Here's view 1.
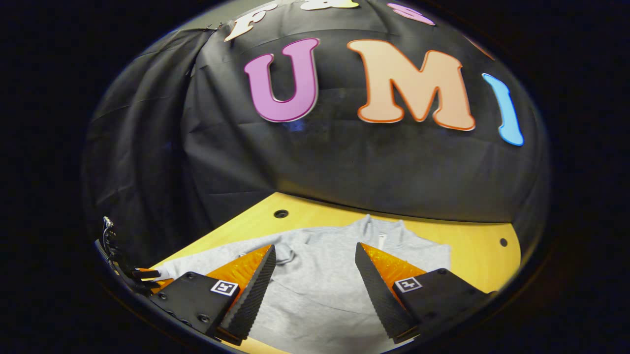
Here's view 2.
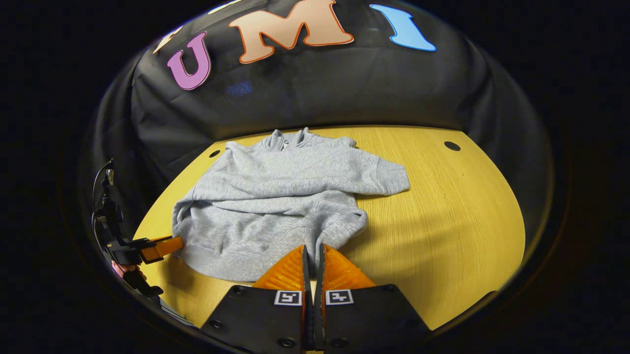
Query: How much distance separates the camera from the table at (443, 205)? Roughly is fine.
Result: About 21 cm.
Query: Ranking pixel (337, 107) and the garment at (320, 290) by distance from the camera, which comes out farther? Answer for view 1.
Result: Pixel (337, 107).
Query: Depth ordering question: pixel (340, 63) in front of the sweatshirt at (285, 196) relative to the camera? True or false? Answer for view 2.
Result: False.
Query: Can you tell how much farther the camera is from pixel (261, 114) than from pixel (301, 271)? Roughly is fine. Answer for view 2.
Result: About 39 cm.
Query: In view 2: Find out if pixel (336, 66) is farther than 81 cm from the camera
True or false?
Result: False.
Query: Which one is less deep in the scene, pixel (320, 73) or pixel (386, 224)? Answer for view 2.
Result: Pixel (386, 224).
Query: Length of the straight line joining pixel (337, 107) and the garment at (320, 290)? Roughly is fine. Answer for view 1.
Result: About 50 cm.
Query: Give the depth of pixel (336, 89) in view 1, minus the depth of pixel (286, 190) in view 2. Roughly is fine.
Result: 12 cm.
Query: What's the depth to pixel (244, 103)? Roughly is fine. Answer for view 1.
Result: About 45 cm.
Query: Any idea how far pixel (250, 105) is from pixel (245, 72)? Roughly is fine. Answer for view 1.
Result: About 18 cm.
